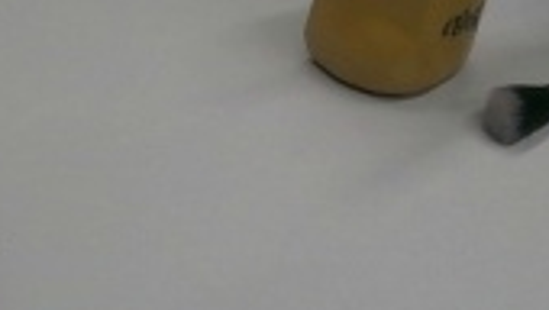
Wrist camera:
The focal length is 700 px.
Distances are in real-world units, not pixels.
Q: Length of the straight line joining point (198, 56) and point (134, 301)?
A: 15.8 cm
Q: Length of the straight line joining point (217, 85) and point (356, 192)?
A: 9.0 cm
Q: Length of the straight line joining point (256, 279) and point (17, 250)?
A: 7.7 cm
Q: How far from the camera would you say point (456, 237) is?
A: 24.6 cm
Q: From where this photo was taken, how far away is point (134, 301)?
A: 20.7 cm
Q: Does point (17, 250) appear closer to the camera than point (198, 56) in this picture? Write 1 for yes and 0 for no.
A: 1
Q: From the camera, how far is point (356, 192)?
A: 26.2 cm
